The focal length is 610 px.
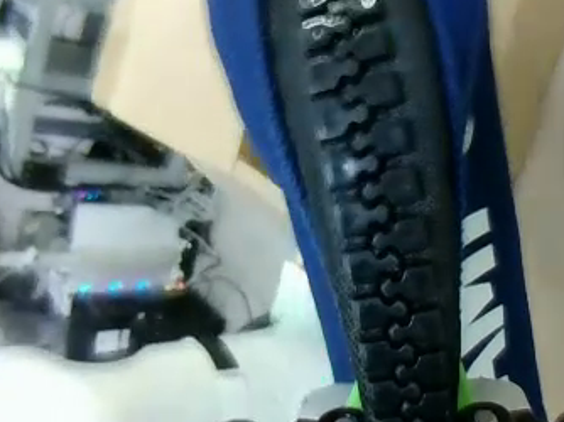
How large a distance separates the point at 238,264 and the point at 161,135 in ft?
5.844

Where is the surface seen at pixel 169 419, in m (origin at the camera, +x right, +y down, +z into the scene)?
(-0.097, 0.172, 0.491)

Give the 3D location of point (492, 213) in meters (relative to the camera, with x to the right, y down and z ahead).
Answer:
(0.053, 0.001, 0.151)

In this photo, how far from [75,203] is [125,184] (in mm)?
194

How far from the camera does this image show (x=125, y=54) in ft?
1.805

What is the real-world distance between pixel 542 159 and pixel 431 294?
31.2 cm

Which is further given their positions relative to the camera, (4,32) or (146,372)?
(4,32)

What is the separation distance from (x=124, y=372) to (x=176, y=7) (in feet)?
1.016

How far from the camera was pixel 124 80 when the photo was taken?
55.0cm

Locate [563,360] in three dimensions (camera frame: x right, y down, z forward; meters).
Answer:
(0.174, 0.096, 0.352)

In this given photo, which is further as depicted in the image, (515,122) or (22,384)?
(22,384)

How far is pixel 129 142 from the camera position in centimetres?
223.5

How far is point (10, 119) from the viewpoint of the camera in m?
1.773

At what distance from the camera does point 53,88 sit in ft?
5.844

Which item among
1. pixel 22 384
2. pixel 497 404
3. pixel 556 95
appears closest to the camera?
pixel 497 404

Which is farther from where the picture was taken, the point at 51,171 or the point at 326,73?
the point at 51,171

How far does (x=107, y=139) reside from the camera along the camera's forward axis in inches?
86.11

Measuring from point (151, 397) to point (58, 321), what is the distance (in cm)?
202.5

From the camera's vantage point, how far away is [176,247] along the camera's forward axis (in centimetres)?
234.4

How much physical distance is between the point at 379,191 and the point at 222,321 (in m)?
2.284

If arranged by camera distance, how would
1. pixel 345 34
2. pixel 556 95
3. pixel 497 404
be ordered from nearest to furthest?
pixel 345 34
pixel 497 404
pixel 556 95

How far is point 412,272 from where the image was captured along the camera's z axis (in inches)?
3.53

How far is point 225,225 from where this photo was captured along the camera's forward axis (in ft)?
7.622
